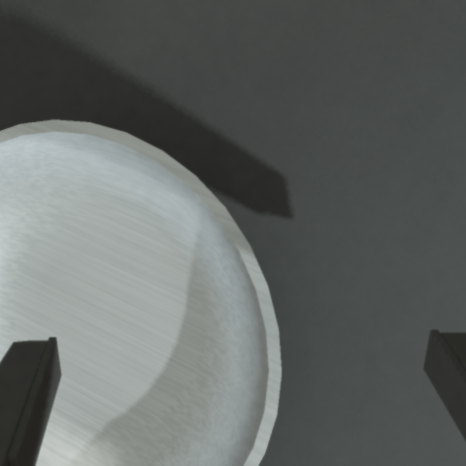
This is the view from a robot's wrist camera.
With 40 millimetres more along my pointing direction, would I still be short of the bowl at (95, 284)?
Yep
Do you know how far the fingertips are from the point at (375, 28), in mm? Tell me briefly.
89 millimetres from the fingertips.
What's the lateral misalignment of the point at (110, 312) relative to the jaws, in mm? Tell me briefly.
About 33 millimetres to the left, I think.
tcp to the point at (48, 197) along the approach axis, how far
Give it in mm. Tell me briefly.
Looks like 69 millimetres.
Which way should the end effector shift to line up with the bowl, left or right? Tell me briefly.
Left, no doubt.
